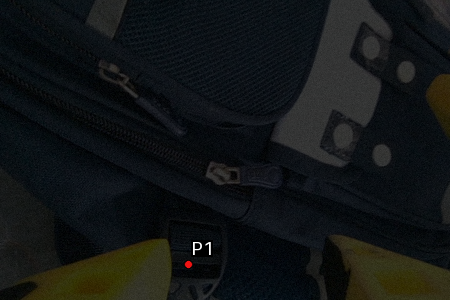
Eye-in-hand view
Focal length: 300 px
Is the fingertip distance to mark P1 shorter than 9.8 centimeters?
Yes
